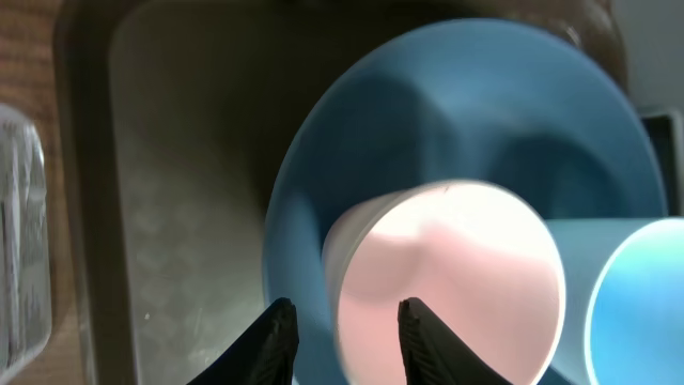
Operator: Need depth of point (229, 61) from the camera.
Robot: Roughly 6.6 inches from the viewpoint.
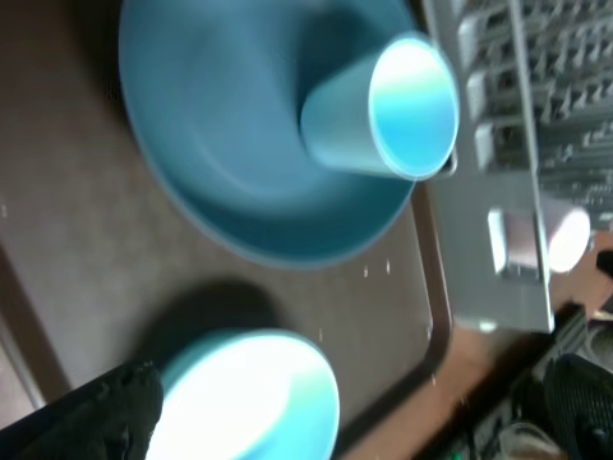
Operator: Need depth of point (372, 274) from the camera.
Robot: Roughly 13.4 inches from the viewpoint.
